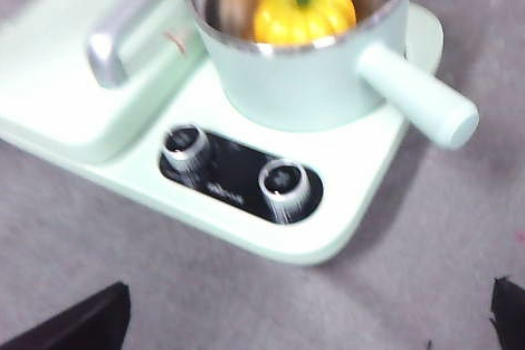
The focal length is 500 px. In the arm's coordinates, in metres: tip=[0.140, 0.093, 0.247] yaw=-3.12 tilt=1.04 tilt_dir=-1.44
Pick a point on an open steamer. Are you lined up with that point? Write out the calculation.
Open steamer: pixel (302, 77)
Going straight down, the gripper lands: below the image
Gap right in the image ~ -0.027 m
Gap up in the image ~ 0.203 m
Image right, in the arm's axes = (cos(yaw), sin(yaw)) = (cos(-3.12), sin(-3.12)) = (-1.000, -0.022)
Image up, in the arm's axes = (-sin(yaw), cos(yaw)) = (0.022, -1.000)
Move = gap right * image right + gap up * image up = -0.027 * (-1.000, -0.022) + 0.203 * (0.022, -1.000) = (0.031, -0.202) m
Target = tip + move = (0.140, 0.093) + (0.031, -0.202) = (0.171, -0.109) m
Distance to move = sqrt(0.031**2 + (-0.202)**2) = 0.204 m
Lined up (within 0.02 m)? 0.204 >= 0.02, so no
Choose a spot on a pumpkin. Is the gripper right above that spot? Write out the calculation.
Pumpkin: pixel (302, 10)
Going straight down, the gripper lands: below the image
Gap right in the image ~ -0.026 m
Gap up in the image ~ 0.270 m
Image right, in the arm's axes = (cos(yaw), sin(yaw)) = (cos(-3.12), sin(-3.12)) = (-1.000, -0.022)
Image up, in the arm's axes = (-sin(yaw), cos(yaw)) = (0.022, -1.000)
Move = gap right * image right + gap up * image up = -0.026 * (-1.000, -0.022) + 0.270 * (0.022, -1.000) = (0.032, -0.269) m
Target = tip + move = (0.140, 0.093) + (0.032, -0.269) = (0.172, -0.176) m
Distance to move = sqrt(0.032**2 + (-0.269)**2) = 0.271 m
Lined up (within 0.02 m)? 0.271 >= 0.02, so no
